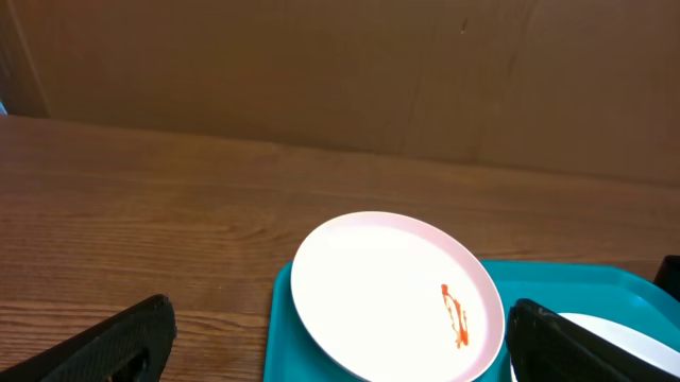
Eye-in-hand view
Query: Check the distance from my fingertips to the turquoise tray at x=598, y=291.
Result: Approximately 401 mm
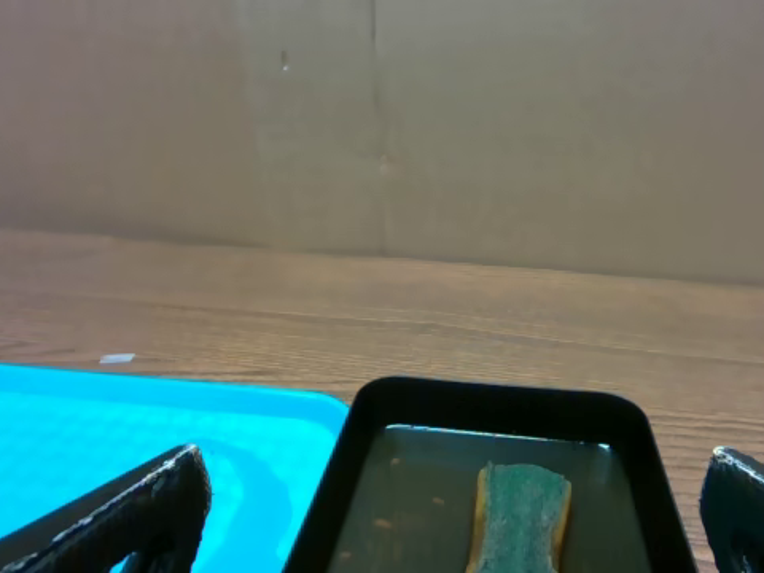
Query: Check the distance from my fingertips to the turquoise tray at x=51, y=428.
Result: Approximately 388 mm
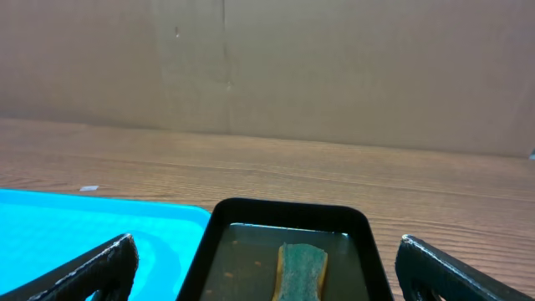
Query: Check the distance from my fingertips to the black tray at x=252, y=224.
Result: Approximately 276 mm
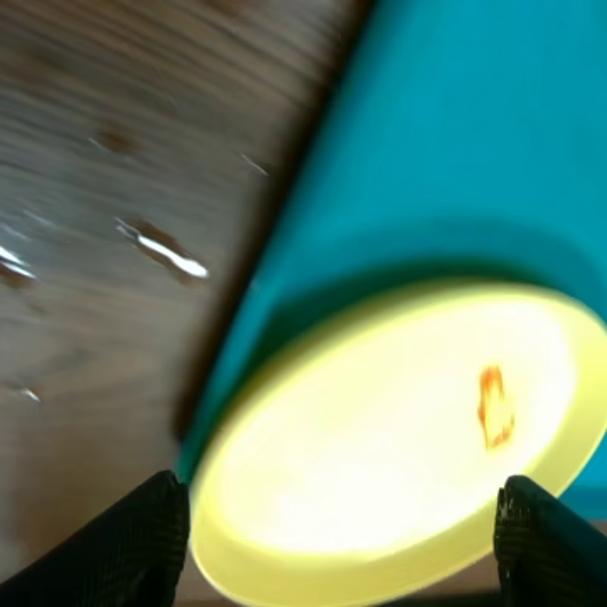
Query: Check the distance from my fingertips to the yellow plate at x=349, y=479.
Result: Approximately 153 mm
